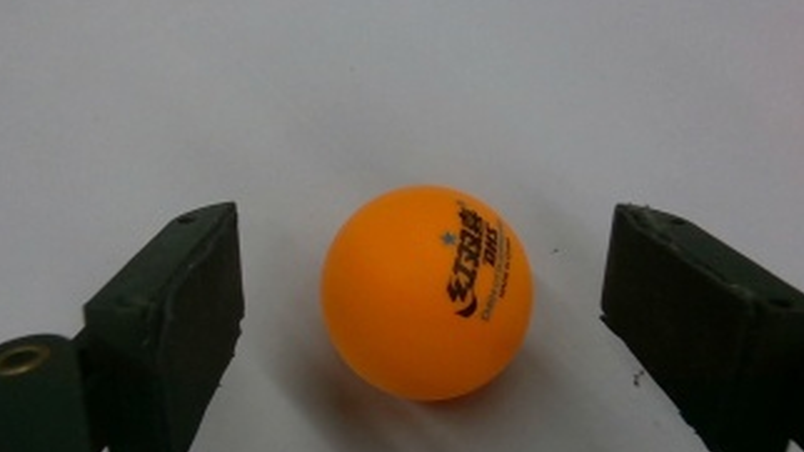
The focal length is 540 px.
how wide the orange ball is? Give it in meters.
0.037
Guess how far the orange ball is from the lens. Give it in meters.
0.086
